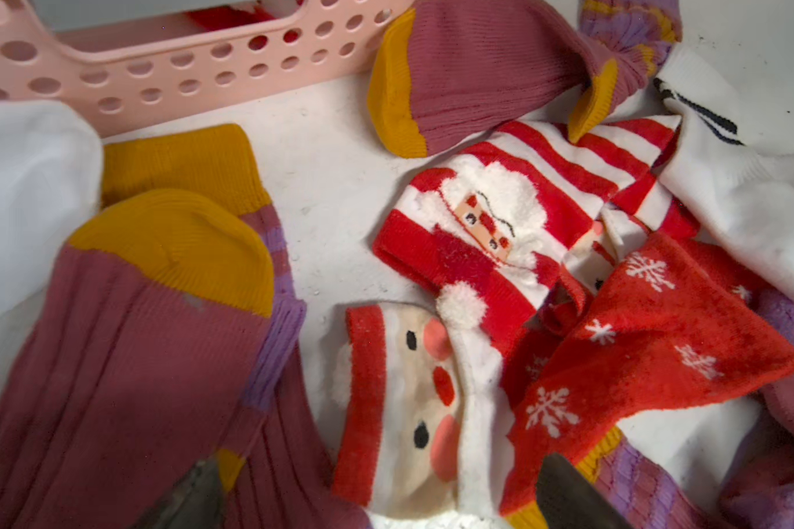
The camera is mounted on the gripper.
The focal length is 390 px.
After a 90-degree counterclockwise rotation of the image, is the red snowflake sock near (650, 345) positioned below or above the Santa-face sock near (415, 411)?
above
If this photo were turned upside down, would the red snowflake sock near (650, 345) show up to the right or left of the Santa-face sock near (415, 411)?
left
